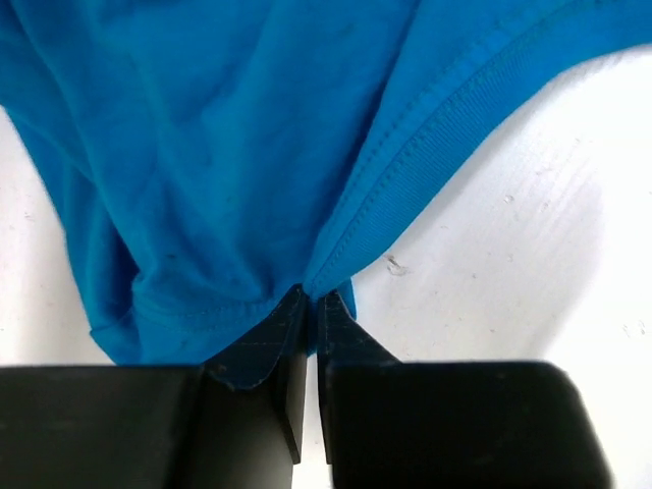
In this picture, how far from the camera is the surface at (291, 274) in inches? Tell me briefly.
In camera coordinates, the surface at (291, 274) has a depth of 6.1 inches.
need distance the surface at (417, 77) to the surface at (264, 452)
Give it in inches. Tell me briefly.
The surface at (417, 77) and the surface at (264, 452) are 4.1 inches apart.
camera distance: the surface at (268, 124) less than the surface at (264, 452)?
no
